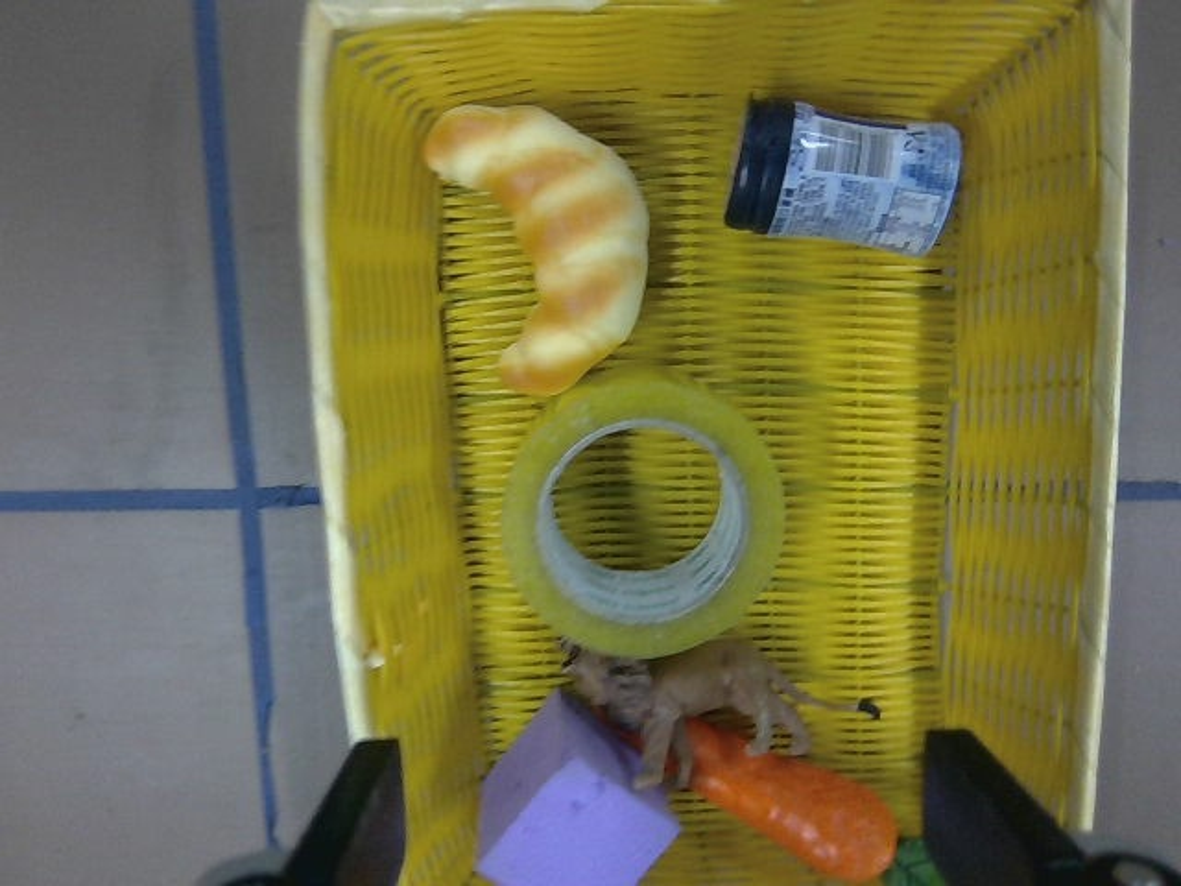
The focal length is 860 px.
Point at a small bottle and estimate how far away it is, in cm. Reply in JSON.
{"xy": [818, 174], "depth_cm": 30.0}
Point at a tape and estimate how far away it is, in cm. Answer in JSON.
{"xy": [641, 613], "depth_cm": 34.1}
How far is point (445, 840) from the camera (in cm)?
36.9
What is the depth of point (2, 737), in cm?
41.7
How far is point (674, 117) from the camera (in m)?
0.342
